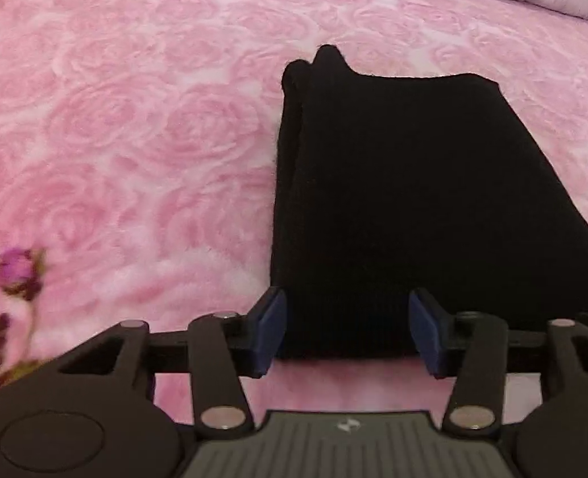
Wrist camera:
How far apart, point to point, are the point at 47,30 and the pink rose-patterned blanket located at 100,126 (cm)? 29 centimetres
What is the distance between the camera and the pink rose-patterned blanket located at 100,126 (cm)? 33 centimetres
Estimate how far from the lens the point at 557,151 is. I need it in cm. 38 centimetres
Estimate depth: the point at 299,281. I need it in cm. 21 centimetres
